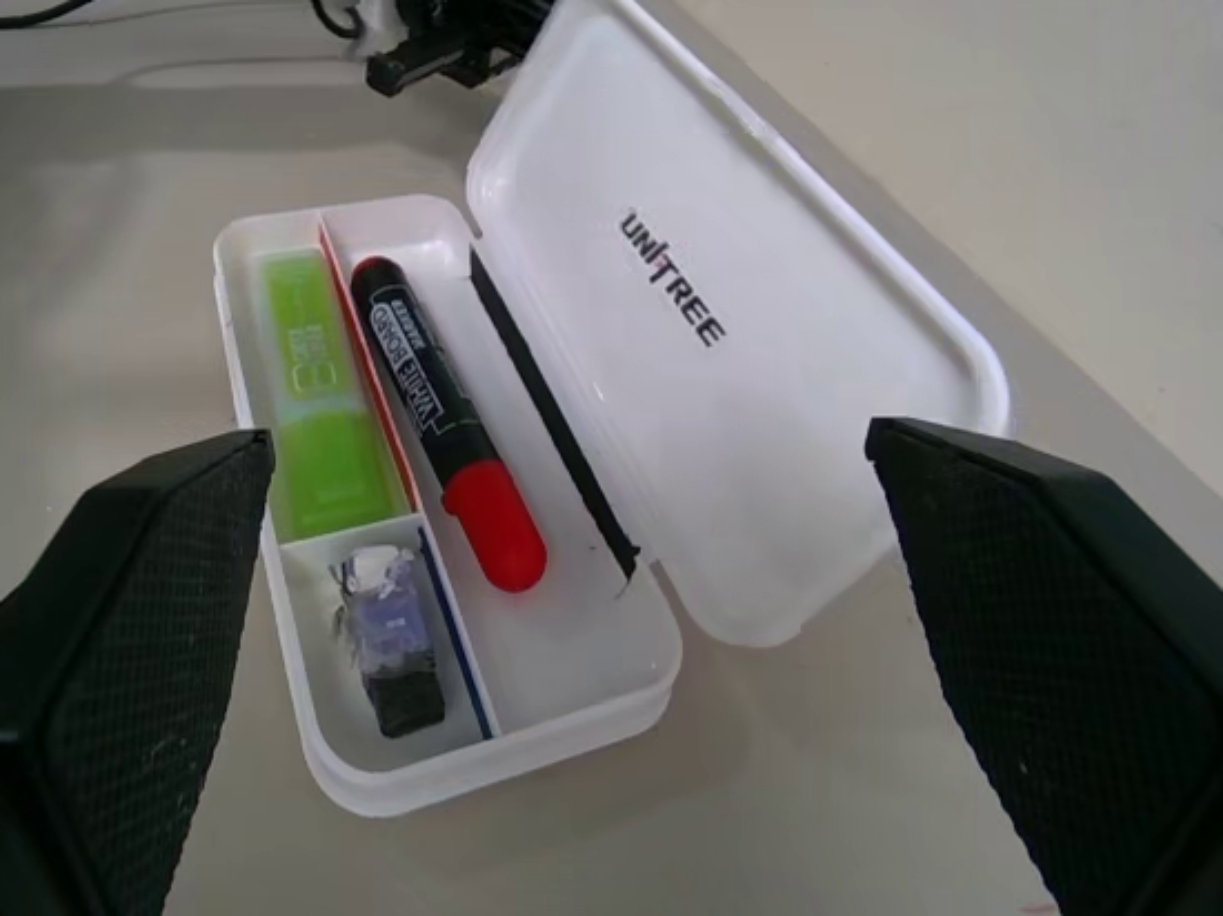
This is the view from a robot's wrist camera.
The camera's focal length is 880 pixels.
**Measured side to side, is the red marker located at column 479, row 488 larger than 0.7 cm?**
yes

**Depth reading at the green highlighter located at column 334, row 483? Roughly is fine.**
The depth is 23 cm.

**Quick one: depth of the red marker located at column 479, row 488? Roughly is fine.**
24 cm or so.

